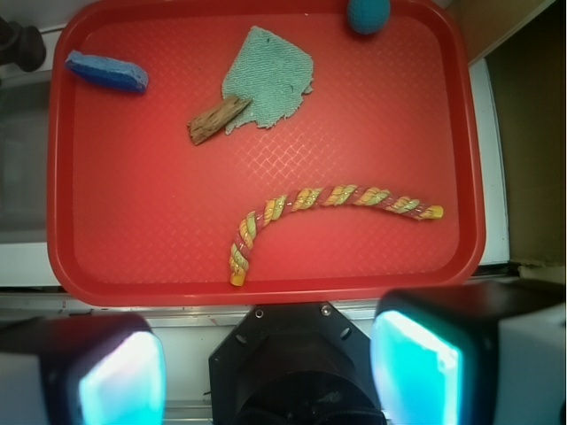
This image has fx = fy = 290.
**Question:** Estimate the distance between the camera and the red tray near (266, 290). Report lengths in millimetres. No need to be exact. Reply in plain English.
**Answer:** That's 257 mm.

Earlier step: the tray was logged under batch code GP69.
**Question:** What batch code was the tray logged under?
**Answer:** GP69

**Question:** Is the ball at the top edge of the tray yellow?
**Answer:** No, the ball is blue.

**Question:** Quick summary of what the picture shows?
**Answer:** A gripper camera's view down onto a red tray with a few small mixed items spread out on it.

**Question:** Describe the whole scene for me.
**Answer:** A red tray with a textured base holds a twisted yellow and red rope-like piece, a ragged green cloth, a brown wood-like chunk, a blue block-like item and a blue ball. The gripper is at the bottom of the view, with a bright cyan glow on both sides. Parts of a grey and white surface and some brown panels show around the tray.

